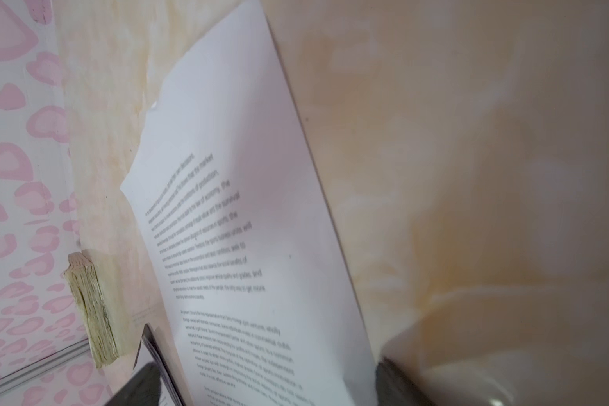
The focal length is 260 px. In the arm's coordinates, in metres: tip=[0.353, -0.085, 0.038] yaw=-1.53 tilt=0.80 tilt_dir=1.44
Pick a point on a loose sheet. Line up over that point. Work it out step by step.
Loose sheet: pixel (251, 255)
Spot straight below the gripper: (316, 329)
Offset right in the image ≈ -0.041 m
Offset up in the image ≈ 0.020 m
Image right, in the arm's axes = (cos(yaw), sin(yaw)) = (cos(-1.53), sin(-1.53)) = (0.041, -0.999)
Image up, in the arm's axes = (-sin(yaw), cos(yaw)) = (0.999, 0.041)
Move = offset right × image right + offset up × image up = -0.041 × (0.041, -0.999) + 0.020 × (0.999, 0.041) = (0.018, 0.042) m
Goal = tip + move = (0.353, -0.085) + (0.018, 0.042) = (0.371, -0.043) m
Length of the move = √(0.018² + 0.042²) = 0.046 m
Lined up before moving (within 0.02 m)? 0.046 ≥ 0.02, so no
